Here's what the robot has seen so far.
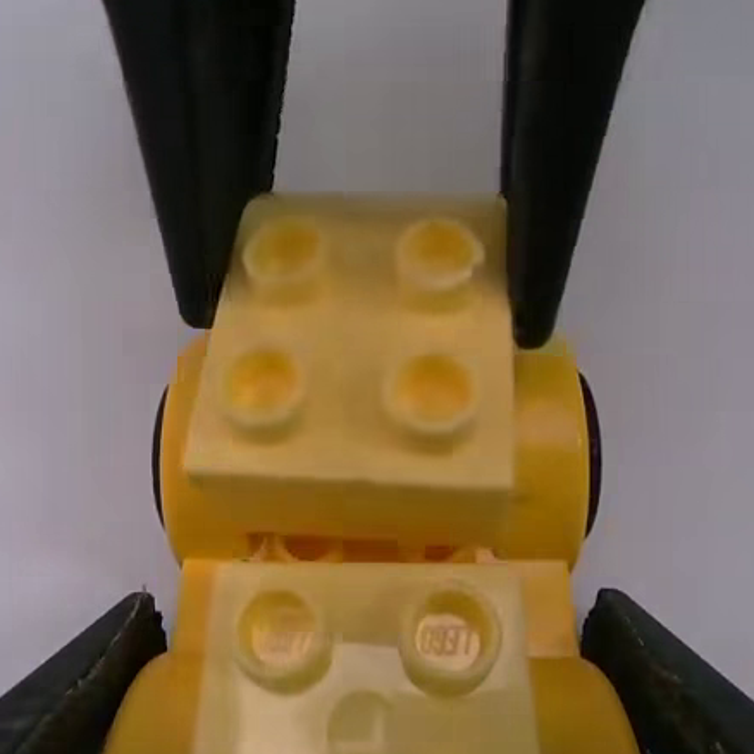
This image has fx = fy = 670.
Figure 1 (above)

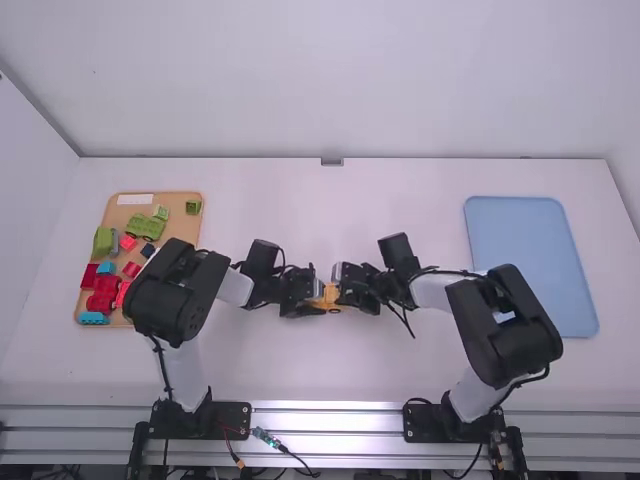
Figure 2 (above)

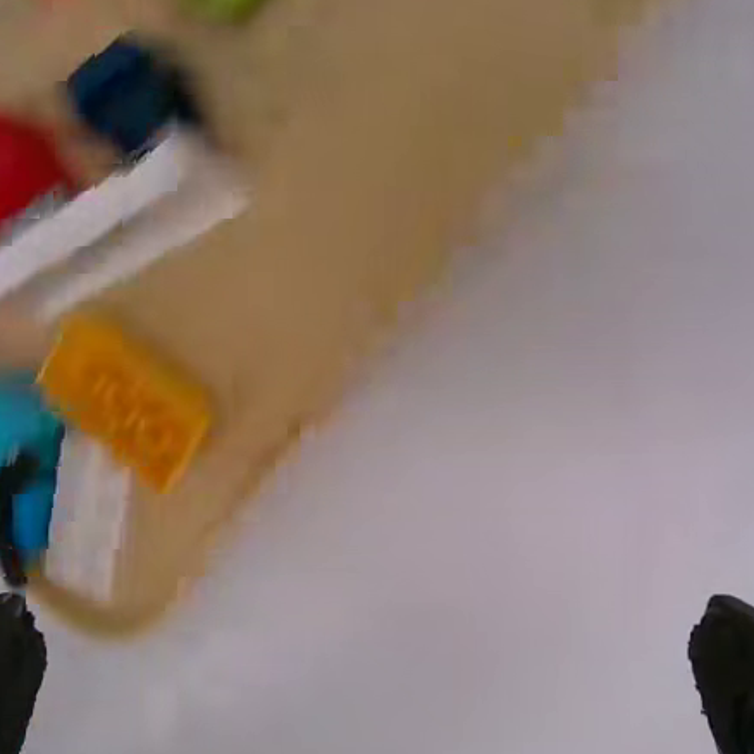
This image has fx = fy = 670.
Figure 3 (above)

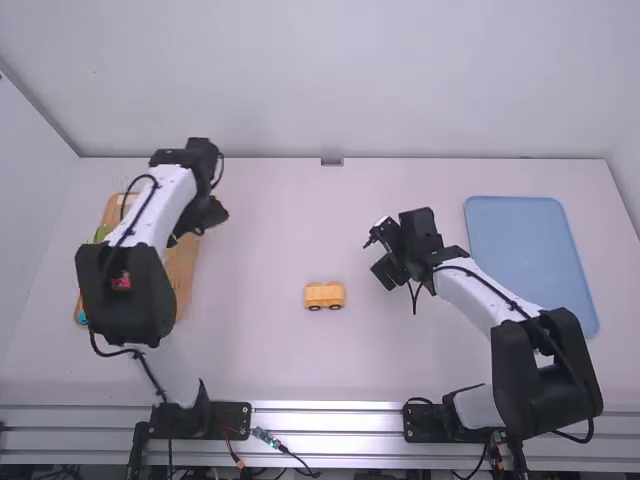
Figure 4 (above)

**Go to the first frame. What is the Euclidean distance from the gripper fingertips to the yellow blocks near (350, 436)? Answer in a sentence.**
The yellow blocks near (350, 436) are located 4.2 cm from the end effector's fingertips.

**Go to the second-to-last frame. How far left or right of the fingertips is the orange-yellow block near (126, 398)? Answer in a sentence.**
Compared with the fingertips, the orange-yellow block near (126, 398) sits off to the side by 8.6 cm to the left.

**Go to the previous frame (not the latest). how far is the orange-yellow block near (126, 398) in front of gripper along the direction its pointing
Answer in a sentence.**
Along where the gripper points, the separation between its tips and the orange-yellow block near (126, 398) is 15.1 cm.

